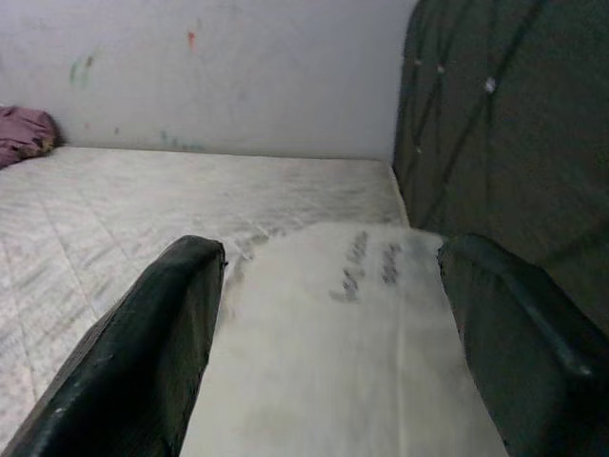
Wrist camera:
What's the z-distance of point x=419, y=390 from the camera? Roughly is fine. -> 0.29 m.
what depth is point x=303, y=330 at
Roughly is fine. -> 0.36 m.
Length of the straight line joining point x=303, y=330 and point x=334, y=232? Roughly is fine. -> 0.21 m.
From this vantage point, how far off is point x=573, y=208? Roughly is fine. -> 0.28 m.
